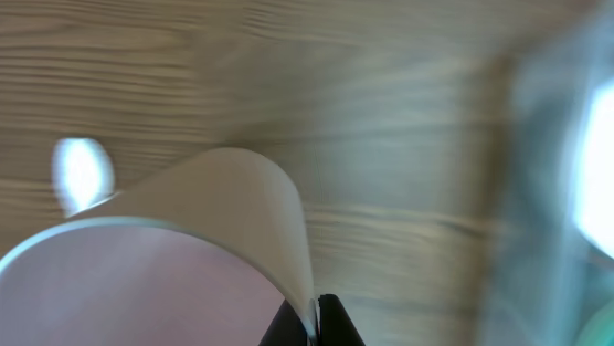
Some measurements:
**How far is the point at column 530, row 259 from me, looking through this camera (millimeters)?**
About 276 millimeters.

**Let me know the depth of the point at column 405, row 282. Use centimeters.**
28.0 centimeters.

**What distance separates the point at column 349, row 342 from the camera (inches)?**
It's 2.6 inches away.

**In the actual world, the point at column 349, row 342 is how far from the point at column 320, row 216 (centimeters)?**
Roughly 21.2 centimeters in a straight line.

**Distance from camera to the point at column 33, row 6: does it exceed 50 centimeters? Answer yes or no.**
no

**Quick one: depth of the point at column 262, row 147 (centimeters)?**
Approximately 27.7 centimeters.

